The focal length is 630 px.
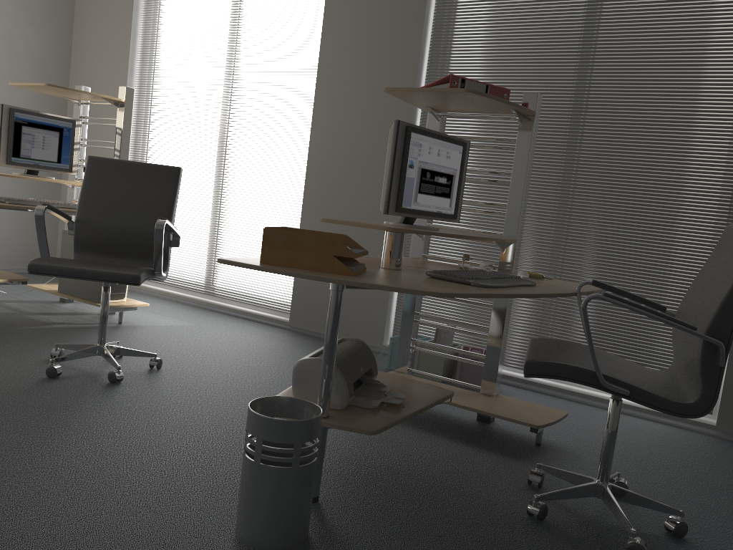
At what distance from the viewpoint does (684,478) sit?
104 inches

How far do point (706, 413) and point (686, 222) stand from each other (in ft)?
6.14

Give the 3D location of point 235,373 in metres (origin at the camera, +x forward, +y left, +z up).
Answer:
(3.37, 0.70, -0.52)

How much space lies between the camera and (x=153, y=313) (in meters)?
4.67

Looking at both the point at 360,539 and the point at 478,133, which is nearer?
the point at 360,539

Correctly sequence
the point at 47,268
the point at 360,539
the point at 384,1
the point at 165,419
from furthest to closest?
the point at 384,1 → the point at 47,268 → the point at 165,419 → the point at 360,539

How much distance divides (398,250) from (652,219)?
1859 millimetres

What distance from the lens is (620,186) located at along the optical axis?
3586 mm

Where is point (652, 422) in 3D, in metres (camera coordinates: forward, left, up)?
(3.42, -1.54, -0.79)

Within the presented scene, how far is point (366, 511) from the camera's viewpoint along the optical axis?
201cm

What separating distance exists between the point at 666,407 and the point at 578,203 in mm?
2030

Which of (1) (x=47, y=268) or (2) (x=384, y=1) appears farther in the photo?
(2) (x=384, y=1)

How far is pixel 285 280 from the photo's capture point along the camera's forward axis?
4778 millimetres

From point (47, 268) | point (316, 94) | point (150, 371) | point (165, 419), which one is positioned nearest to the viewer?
point (165, 419)

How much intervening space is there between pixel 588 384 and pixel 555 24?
2.59 metres

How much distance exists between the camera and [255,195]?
5.06 meters

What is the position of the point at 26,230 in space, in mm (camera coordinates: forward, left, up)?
(5762, 3090, 406)

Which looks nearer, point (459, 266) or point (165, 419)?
point (165, 419)

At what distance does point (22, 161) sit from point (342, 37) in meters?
2.24

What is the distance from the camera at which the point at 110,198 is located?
329cm

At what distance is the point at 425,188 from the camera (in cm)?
268

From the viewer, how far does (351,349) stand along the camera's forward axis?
2313mm

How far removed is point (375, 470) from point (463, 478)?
332mm
